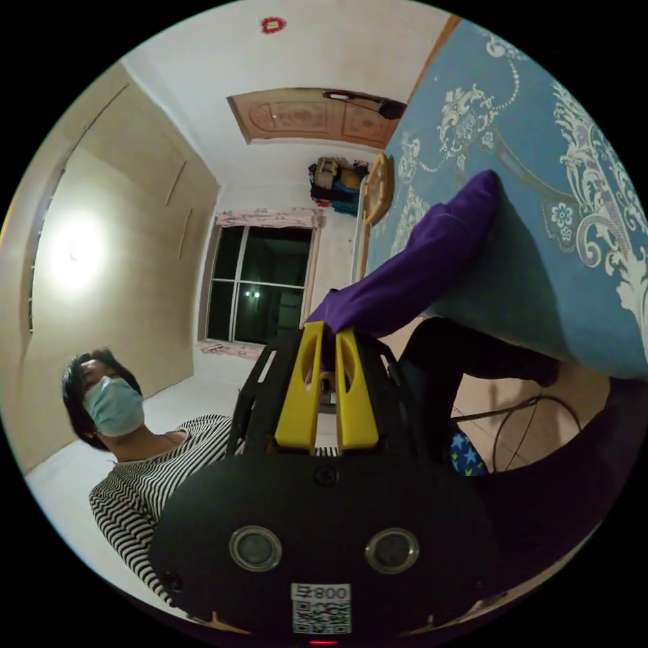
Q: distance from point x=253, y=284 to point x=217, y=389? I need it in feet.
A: 7.2
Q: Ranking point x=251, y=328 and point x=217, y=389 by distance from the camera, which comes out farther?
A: point x=251, y=328
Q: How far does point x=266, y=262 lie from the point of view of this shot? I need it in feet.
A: 11.9
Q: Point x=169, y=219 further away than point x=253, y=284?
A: No.
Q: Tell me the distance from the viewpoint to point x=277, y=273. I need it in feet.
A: 12.0
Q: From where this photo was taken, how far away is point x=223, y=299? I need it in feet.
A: 12.1
